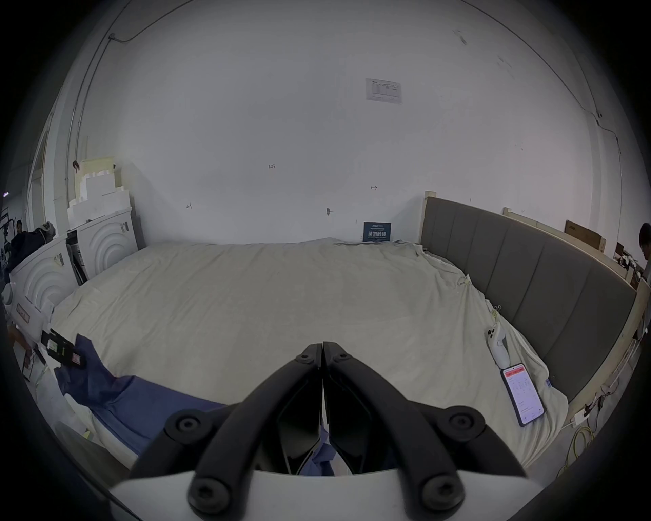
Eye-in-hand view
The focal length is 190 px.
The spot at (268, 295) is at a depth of 599 millimetres.
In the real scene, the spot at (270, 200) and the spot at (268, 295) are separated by 715 millimetres, point to point.
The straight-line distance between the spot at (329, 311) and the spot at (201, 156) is 1251 millimetres.
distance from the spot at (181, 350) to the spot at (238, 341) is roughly 158 millimetres
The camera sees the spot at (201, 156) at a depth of 972 millimetres.
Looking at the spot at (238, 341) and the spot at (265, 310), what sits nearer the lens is the spot at (238, 341).
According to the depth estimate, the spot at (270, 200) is 1108 millimetres from the camera.
